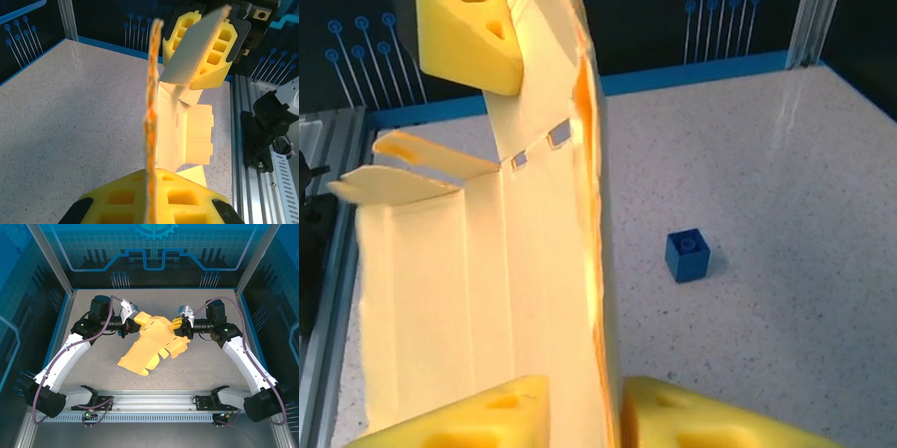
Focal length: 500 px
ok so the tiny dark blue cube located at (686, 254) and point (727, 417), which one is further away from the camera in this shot The tiny dark blue cube located at (686, 254).
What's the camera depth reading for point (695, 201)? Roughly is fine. 58 cm.
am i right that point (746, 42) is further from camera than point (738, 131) Yes.
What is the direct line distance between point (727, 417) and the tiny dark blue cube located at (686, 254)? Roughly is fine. 40 cm.
